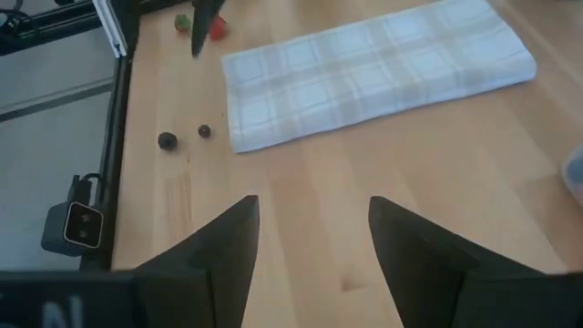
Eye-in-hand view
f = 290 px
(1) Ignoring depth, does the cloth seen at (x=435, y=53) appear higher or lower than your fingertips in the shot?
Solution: higher
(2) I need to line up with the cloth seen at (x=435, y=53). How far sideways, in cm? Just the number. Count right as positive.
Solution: +16.7
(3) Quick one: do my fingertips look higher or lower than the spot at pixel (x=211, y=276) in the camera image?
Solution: higher
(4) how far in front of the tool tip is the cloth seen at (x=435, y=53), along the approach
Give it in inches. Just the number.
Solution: 11.4
